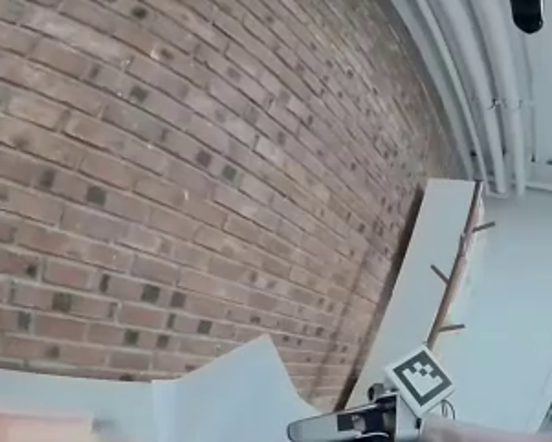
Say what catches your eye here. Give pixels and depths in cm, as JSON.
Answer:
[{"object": "lifted sheet", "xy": [228, 400], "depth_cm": 27.7}]

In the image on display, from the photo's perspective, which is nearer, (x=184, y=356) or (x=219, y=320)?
(x=184, y=356)

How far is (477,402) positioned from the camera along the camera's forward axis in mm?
1481

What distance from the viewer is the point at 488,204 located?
2.234 metres

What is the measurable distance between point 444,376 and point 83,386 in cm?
68.5

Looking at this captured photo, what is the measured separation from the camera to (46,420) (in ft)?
0.888

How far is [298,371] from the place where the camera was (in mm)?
1003

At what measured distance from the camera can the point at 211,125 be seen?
714 mm

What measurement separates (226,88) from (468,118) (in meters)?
1.743

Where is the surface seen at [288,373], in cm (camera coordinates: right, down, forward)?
(5.4, 58.9, 96.5)

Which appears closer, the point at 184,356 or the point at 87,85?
the point at 87,85

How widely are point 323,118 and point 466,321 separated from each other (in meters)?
1.934

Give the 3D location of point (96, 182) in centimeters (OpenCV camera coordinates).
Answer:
(-37.4, -10.0, 54.3)

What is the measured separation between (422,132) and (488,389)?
184.1 cm

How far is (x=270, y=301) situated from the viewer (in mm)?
878

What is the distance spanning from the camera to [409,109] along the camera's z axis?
140.9 cm

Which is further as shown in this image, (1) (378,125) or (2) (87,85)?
(1) (378,125)

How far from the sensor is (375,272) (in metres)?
1.309
